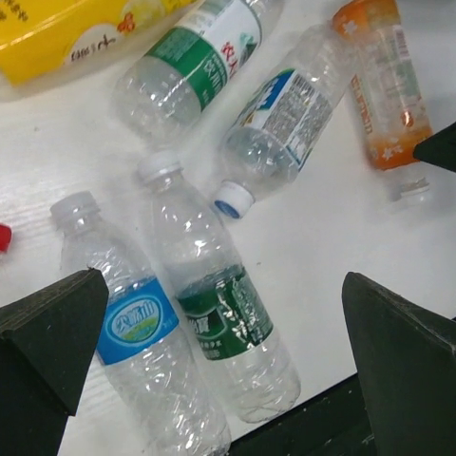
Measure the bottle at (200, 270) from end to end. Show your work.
Physical size ≈ 22.4 cm
Opposite edges: (145, 158), (273, 416)
Size in pixels = √((273 − 145)² + (416 − 158)²) = 288 px
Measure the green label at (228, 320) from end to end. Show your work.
Physical size ≈ 5.6 cm
Opposite edges: (213, 286), (244, 352)
Size in pixels = √((244 − 213)² + (352 − 286)²) = 73 px
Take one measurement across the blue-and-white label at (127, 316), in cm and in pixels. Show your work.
Physical size ≈ 3.8 cm
Opposite edges: (118, 300), (145, 348)
Size in pixels = √((145 − 118)² + (348 − 300)²) = 55 px
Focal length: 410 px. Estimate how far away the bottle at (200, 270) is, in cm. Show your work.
Depth = focal length × physical size / size in pixels = 410 × 22.4 / 288 = 31.9 cm
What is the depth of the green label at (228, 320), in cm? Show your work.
Depth = focal length × physical size / size in pixels = 410 × 5.6 / 73 = 31.5 cm
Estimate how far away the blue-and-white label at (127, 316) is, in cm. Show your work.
Depth = focal length × physical size / size in pixels = 410 × 3.8 / 55 = 28.3 cm
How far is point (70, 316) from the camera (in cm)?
12.0
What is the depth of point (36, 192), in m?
0.314
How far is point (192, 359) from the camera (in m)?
0.315
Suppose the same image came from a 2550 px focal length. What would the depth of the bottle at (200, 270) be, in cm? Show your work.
Depth = focal length × physical size / size in pixels = 2550 × 22.4 / 288 = 198.3 cm
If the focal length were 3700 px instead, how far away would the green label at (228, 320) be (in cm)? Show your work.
Depth = focal length × physical size / size in pixels = 3700 × 5.6 / 73 = 283.8 cm
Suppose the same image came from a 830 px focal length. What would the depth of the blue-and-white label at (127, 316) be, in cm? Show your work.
Depth = focal length × physical size / size in pixels = 830 × 3.8 / 55 = 57.3 cm
